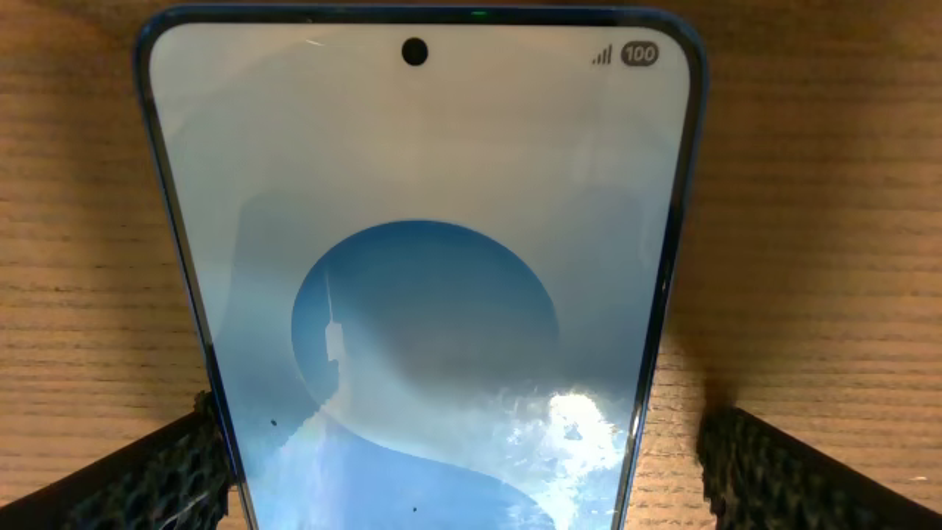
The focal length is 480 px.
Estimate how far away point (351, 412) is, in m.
0.09
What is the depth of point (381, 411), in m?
0.09
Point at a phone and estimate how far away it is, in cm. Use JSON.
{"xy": [423, 156], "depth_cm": 6.8}
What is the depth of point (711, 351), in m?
0.09
